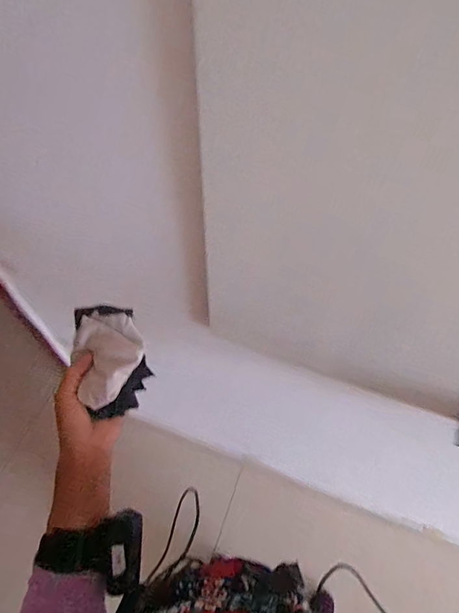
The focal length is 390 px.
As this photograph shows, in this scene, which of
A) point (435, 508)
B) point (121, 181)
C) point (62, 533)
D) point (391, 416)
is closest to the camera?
point (62, 533)

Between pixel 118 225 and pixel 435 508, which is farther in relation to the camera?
pixel 118 225

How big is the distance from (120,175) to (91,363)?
0.447 metres

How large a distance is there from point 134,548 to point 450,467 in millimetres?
457

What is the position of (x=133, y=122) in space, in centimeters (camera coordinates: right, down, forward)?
(-17.0, -32.6, 69.2)

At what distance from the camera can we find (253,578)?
456mm

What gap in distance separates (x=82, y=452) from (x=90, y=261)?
485 mm

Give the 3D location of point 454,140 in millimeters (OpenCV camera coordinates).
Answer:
(562, -414, 974)

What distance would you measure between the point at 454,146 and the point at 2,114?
0.992 m

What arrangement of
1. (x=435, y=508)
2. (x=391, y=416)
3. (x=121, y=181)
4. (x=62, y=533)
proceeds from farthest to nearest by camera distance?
(x=121, y=181)
(x=391, y=416)
(x=435, y=508)
(x=62, y=533)

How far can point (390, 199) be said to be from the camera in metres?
1.044

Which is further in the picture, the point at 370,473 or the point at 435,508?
the point at 370,473

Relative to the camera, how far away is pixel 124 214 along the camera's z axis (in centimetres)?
77.3

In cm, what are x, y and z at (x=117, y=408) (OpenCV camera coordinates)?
(-12.6, 11.4, 43.8)

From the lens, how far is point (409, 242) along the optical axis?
1030 millimetres

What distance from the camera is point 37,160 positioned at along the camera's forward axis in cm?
68.9

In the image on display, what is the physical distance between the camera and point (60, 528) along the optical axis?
15.20 inches

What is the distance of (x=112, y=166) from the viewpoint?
28.63 inches

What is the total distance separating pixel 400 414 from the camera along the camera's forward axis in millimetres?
651

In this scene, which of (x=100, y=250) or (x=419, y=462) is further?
(x=100, y=250)

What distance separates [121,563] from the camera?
0.372 m

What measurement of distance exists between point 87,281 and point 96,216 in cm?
14.2

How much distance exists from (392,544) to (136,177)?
77.9cm
